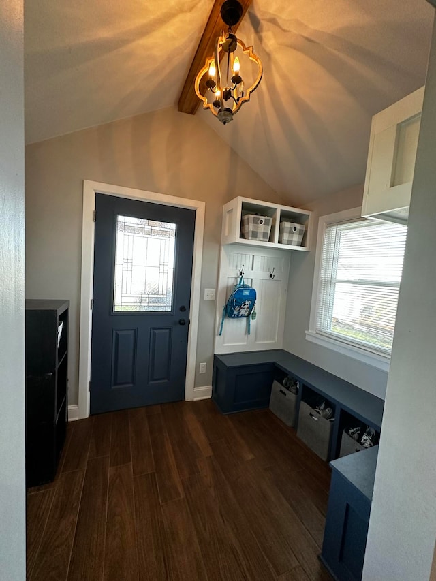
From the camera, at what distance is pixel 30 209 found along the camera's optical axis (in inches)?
73.6

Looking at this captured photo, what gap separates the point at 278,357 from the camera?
2.63 meters

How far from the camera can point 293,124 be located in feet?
6.05

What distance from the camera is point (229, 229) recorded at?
237 cm

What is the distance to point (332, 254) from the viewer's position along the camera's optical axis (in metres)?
2.34

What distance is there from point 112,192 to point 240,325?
72.2 inches

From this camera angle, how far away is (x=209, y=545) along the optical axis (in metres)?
1.22

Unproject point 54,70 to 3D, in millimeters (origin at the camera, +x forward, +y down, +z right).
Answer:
(1339, -1253, -933)

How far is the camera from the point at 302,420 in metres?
2.06

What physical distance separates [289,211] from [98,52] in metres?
1.91

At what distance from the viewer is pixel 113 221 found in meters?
2.12

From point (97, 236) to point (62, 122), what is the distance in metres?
0.86

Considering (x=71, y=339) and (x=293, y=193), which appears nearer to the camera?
(x=71, y=339)

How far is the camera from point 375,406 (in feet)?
5.73

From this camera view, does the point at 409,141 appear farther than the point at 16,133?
Yes

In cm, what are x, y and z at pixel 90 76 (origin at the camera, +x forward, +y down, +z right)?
(148, -135, -80)

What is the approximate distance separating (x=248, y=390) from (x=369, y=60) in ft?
8.53

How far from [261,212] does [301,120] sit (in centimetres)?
87

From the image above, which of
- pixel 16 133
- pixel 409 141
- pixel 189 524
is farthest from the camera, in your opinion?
pixel 189 524

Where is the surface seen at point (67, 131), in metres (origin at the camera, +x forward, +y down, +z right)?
(1.90, -1.29, -1.22)

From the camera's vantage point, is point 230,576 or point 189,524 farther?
point 189,524

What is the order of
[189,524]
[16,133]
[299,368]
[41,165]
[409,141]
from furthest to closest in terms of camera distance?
[299,368] > [41,165] > [189,524] > [409,141] > [16,133]

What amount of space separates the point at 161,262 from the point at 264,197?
1.36 m
